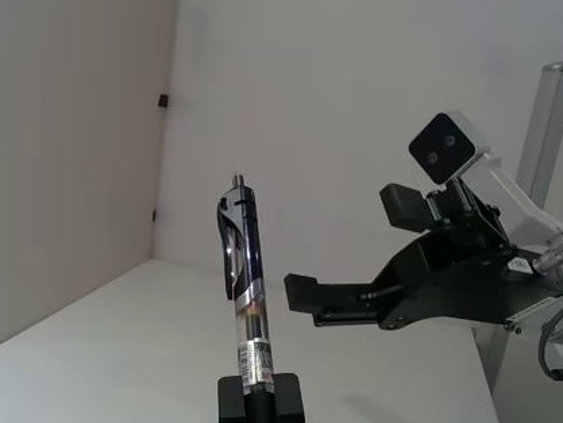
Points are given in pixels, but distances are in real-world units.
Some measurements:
How far are the point at (281,419) and the point at (155,19) from each other?
65.9 cm
Okay, how far behind the point at (281,419) does the point at (11,227) sit?
35.5 cm
Which would the camera see as farther away: the point at (12,397) or the point at (209,20)?
the point at (209,20)
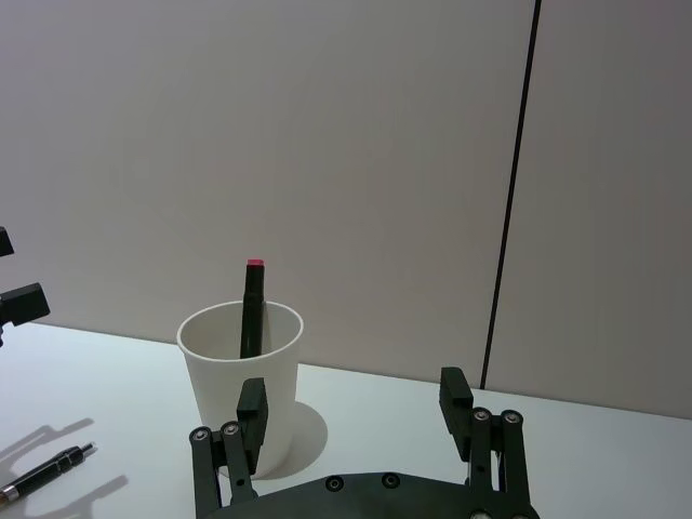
How far are the point at (455,274) and the point at (571,20) from each other?
20.7 cm
Which would the camera see as farther away: the point at (571,20) or the point at (455,274)?
the point at (455,274)
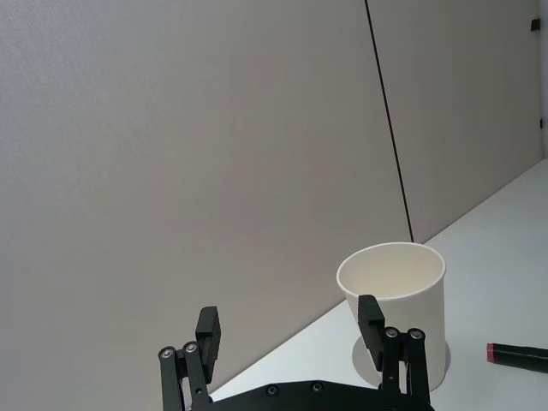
How far are the point at (383,102) and the point at (176,209) from each other?
29.1 cm
Which would the camera see as farther away: the point at (245,120) or the point at (89,121)?
the point at (245,120)
